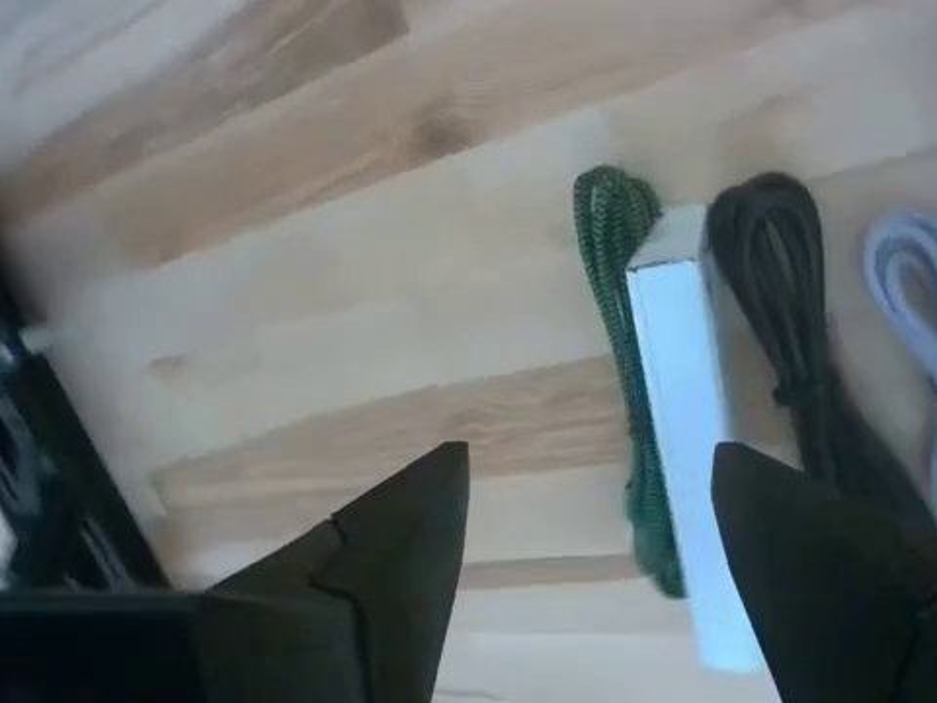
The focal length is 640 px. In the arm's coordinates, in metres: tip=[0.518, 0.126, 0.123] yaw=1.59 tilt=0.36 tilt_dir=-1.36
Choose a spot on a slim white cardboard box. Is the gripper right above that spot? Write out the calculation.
Slim white cardboard box: pixel (690, 319)
Where the gripper would land: (647, 356)
Offset right in the picture ≈ 0.008 m
Offset up in the picture ≈ 0.011 m
Picture right, in the arm's axes = (cos(yaw), sin(yaw)) = (cos(1.59), sin(1.59)) = (-0.019, 1.000)
Picture up, in the arm's axes = (-sin(yaw), cos(yaw)) = (-1.000, -0.019)
Move = offset right × picture right + offset up × picture up = 0.008 × (-0.019, 1.000) + 0.011 × (-1.000, -0.019) = (-0.011, 0.008) m
New position = tip + move = (0.518, 0.126) + (-0.011, 0.008) = (0.507, 0.134) m
Length of the move = √((-0.011)² + 0.008²) = 0.014 m
Lined up (within 0.02 m)? 0.014 < 0.02, so yes
